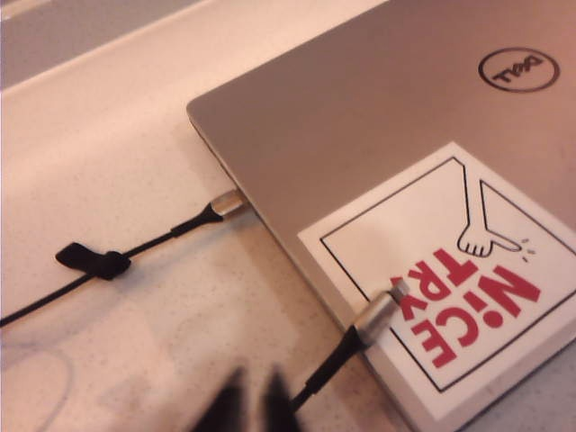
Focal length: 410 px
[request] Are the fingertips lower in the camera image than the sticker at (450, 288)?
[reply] yes
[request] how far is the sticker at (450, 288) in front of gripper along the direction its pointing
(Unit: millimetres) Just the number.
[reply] 60
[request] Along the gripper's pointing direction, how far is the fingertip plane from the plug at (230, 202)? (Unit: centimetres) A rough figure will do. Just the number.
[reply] 13
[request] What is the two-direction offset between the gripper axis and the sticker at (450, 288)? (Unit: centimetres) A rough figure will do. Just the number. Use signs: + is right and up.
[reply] 7, -2
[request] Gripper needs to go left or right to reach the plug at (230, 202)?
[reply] left
